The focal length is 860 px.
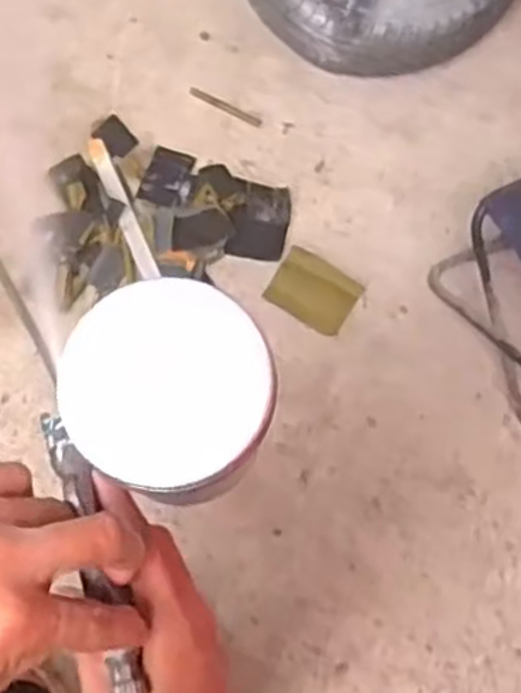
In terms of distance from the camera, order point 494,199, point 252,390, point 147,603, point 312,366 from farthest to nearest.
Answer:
point 312,366 > point 494,199 > point 147,603 > point 252,390

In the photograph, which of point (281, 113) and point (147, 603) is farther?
point (281, 113)

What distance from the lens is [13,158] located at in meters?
1.470

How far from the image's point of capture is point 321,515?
1350 millimetres

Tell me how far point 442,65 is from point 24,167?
2.547ft

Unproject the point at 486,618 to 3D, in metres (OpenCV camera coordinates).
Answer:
(0.333, 0.401, 1.330)

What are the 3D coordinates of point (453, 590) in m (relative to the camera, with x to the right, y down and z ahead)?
(0.288, 0.363, 1.336)

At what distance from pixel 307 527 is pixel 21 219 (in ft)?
2.262

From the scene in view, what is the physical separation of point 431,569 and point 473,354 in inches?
13.43

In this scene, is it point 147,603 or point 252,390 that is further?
point 147,603

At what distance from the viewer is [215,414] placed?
317 mm

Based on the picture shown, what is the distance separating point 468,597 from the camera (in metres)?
1.337

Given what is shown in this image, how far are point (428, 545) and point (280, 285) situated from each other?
46.6 centimetres

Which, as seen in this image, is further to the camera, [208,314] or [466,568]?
[466,568]

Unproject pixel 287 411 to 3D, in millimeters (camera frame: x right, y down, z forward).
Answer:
(43, 104, 1411)

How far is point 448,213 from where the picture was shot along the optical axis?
148.0cm

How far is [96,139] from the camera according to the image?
1.478 metres

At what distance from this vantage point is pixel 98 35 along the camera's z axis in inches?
60.69

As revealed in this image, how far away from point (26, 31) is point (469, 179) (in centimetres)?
85.1

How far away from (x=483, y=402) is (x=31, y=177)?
84.2 centimetres

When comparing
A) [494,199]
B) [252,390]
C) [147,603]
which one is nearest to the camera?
[252,390]

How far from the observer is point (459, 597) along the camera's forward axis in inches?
52.51

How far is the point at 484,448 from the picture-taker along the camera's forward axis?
4.563 feet
